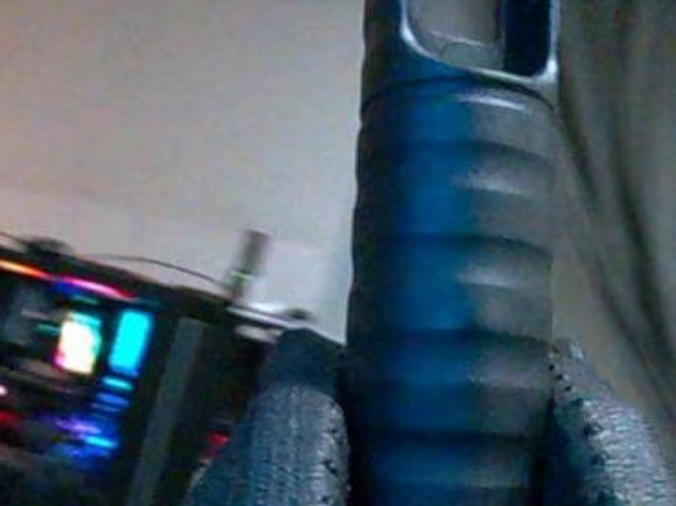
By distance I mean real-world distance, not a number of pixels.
The spot at pixel (471, 277) and the spot at pixel (553, 495) are 2.3 centimetres apart.
The picture puts the spot at pixel (434, 497) at a depth of 7.1 centimetres.
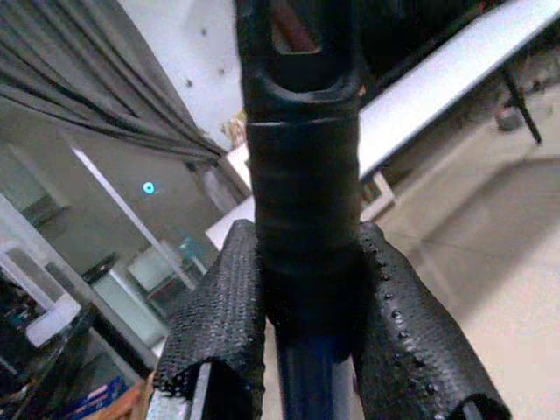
The spot at pixel (309, 327) and the spot at pixel (347, 213) are 2.8 centimetres apart.
The picture puts the spot at pixel (203, 329) at a depth of 6.0 centimetres.
